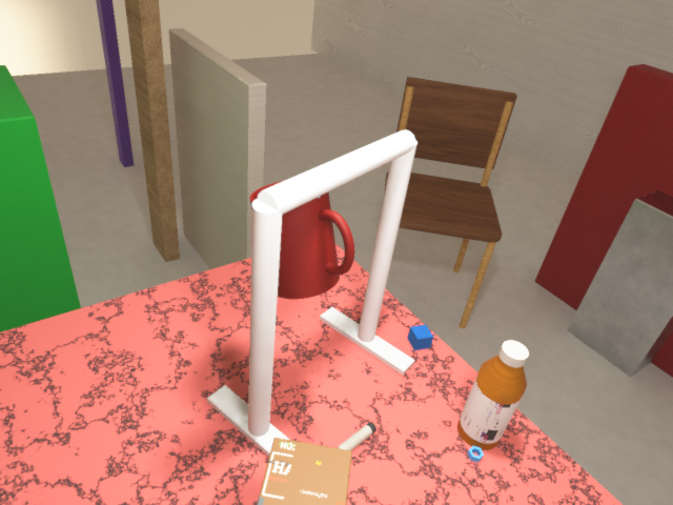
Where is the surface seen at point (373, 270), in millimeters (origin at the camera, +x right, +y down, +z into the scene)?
(51, 25, 692)

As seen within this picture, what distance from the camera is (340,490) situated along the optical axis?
1.283 feet

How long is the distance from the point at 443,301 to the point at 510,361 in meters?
1.671

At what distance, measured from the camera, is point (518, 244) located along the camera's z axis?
2671 mm

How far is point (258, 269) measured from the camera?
1.544 ft

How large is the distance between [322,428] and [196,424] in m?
0.158

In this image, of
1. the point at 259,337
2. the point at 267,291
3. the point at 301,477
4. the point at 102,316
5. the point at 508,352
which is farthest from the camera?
the point at 102,316

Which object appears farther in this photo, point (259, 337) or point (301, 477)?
point (259, 337)

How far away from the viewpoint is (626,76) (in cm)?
184.9

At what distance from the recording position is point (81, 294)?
6.595 feet

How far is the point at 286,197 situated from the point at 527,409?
1642 mm

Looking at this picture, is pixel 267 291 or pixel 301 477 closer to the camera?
pixel 301 477

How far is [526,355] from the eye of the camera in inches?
22.84

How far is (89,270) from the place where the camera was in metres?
2.126

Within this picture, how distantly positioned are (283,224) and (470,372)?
0.415 meters

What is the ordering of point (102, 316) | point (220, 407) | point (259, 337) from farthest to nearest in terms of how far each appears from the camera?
point (102, 316) → point (220, 407) → point (259, 337)

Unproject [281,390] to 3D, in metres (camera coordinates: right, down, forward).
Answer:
(-0.075, 0.187, 0.692)

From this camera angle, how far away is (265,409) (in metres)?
0.593

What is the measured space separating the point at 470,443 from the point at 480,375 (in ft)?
0.347

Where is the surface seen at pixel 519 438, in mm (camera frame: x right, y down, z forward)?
(242, 245, 674)

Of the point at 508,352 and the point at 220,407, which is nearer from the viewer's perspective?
the point at 508,352

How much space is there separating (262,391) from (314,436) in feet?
0.384

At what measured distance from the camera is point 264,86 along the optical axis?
150.7cm
